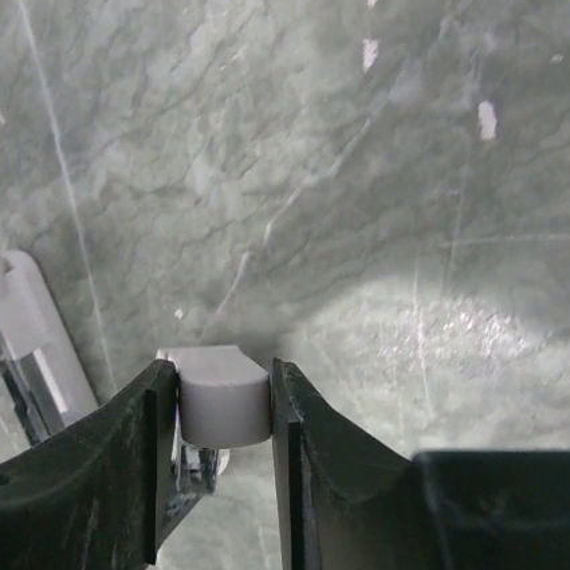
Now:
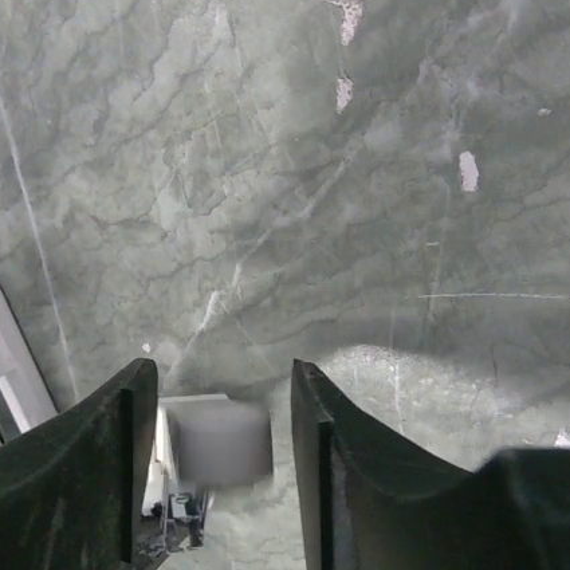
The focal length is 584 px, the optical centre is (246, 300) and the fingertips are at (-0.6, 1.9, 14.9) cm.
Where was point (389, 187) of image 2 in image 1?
[412, 140]
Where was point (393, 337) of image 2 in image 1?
[417, 286]
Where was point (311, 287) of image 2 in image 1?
[338, 242]
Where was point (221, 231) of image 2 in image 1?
[253, 193]
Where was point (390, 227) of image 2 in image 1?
[414, 179]
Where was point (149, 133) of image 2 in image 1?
[185, 102]
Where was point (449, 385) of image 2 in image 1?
[471, 330]
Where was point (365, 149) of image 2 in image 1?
[389, 105]
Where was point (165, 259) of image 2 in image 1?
[198, 224]
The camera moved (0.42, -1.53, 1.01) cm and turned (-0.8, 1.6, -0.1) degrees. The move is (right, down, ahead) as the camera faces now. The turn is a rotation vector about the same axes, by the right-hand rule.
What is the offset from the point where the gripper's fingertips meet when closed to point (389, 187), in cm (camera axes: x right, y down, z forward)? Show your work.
Match in image 1: (412, 140)
Lens distortion: small
Corrected for the turn = (412, 140) rotated by (0.8, -1.6, 0.1) degrees = (395, 133)
Shift in y = 133 - 187 = -54 px
Pixels from centre = 133 - 300 = -167 px
Depth = (focal length · move down - pixels from centre · move ahead) / shift = (584 · (-1.53) - (-167) · 1.01) / (-54) = (-893.52 - (-168.67)) / (-54) = -724.85 / (-54) = 13.4 cm
Right of the camera = (x - centre x) · depth / focal length = (389 - 246) · 13.4 / 584 = 3.3 cm
Down from the camera = (y - centre y) · depth / focal length = (187 - 300) · 13.4 / 584 = -2.6 cm
From the fingertips = (right, down, depth) - fingertips = (3.3, -2.6, 13.4) - (-0.6, 1.9, 14.9) = (3.9, -4.5, -1.5) cm
Is that point where the fingertips would close? no
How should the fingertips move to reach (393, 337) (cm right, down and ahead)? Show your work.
Match in image 1: (417, 286)
Lens distortion: small
Corrected for the turn = (417, 286) rotated by (0.8, -1.6, 0.1) degrees = (400, 278)
Shift in y = 278 - 337 = -59 px
Pixels from centre = 278 - 300 = -22 px
Depth = (focal length · move down - pixels from centre · move ahead) / shift = (584 · (-1.53) - (-22) · 1.01) / (-59) = (-893.52 - (-22.22)) / (-59) = -871.3 / (-59) = 14.8 cm
Right of the camera = (x - centre x) · depth / focal length = (393 - 246) · 14.8 / 584 = 3.7 cm
Down from the camera = (y - centre y) · depth / focal length = (337 - 300) · 14.8 / 584 = 0.9 cm
From the fingertips = (right, down, depth) - fingertips = (3.7, 0.9, 14.8) - (-0.6, 1.9, 14.9) = (4.3, -1.0, -0.1) cm
Is that point where the fingertips would close? maybe
